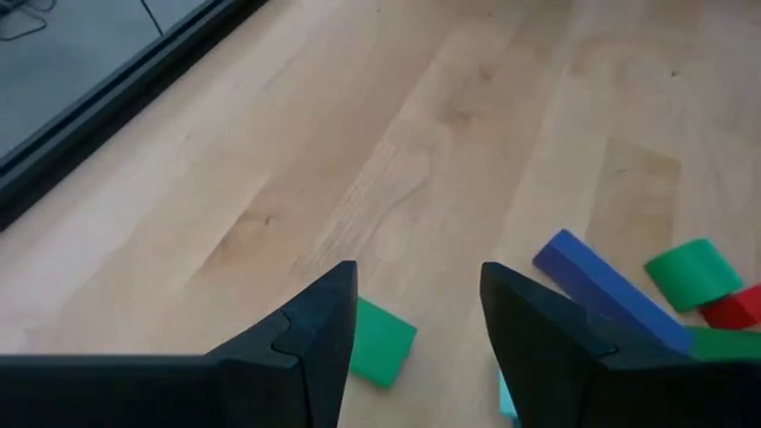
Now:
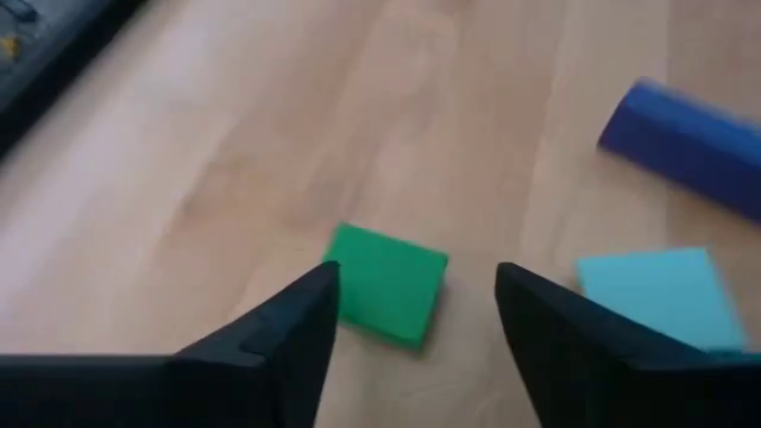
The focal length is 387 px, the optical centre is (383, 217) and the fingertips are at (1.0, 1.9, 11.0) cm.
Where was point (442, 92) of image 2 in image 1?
[434, 192]
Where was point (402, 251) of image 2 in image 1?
[384, 317]
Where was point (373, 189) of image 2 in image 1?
[370, 263]
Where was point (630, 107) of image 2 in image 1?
[554, 247]
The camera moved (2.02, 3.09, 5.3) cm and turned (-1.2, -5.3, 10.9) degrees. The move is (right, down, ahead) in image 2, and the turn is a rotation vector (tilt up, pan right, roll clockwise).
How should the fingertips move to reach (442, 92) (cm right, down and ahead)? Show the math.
Same point in image 1: (434, 192)
Lens distortion: small
Corrected for the turn = (434, 192) rotated by (1.2, 5.3, -10.9) degrees = (464, 171)
Shift in y = 171 - 92 = 79 px
Pixels from centre = 171 - 217 = -46 px
Depth = (focal length × move down - pixels from centre × move ahead) / shift = (387 × 3.09 - (-46) × 5.3) / 79 = (1195.83 - (-243.8)) / 79 = 1439.63 / 79 = 18.2 cm
Right of the camera = (x - centre x) × depth / focal length = (442 - 383) × 18.2 / 387 = 2.8 cm
Down from the camera = (y - centre y) × depth / focal length = (92 - 217) × 18.2 / 387 = -5.9 cm
Offset = (right, down, depth) - fingertips = (2.8, -5.9, 18.2) - (1.0, 1.9, 11.0) = (1.8, -7.8, 7.2) cm
Would the fingertips close on that exact spot? no
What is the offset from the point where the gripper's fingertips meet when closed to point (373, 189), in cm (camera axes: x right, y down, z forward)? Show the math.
Same point in image 1: (370, 263)
Lens distortion: small
Corrected for the turn = (370, 263) rotated by (1.2, 5.3, -10.9) degrees = (414, 253)
Shift in y = 253 - 189 = 64 px
Pixels from centre = 253 - 217 = 36 px
Depth = (focal length × move down - pixels from centre × move ahead) / shift = (387 × 3.09 - 36 × 5.3) / 64 = (1195.83 - 190.8) / 64 = 1005.03 / 64 = 15.7 cm
Right of the camera = (x - centre x) × depth / focal length = (373 - 383) × 15.7 / 387 = -0.4 cm
Down from the camera = (y - centre y) × depth / focal length = (189 - 217) × 15.7 / 387 = -1.1 cm
Offset = (right, down, depth) - fingertips = (-0.4, -1.1, 15.7) - (1.0, 1.9, 11.0) = (-1.4, -3.0, 4.7) cm
Would the fingertips close on that exact spot? no
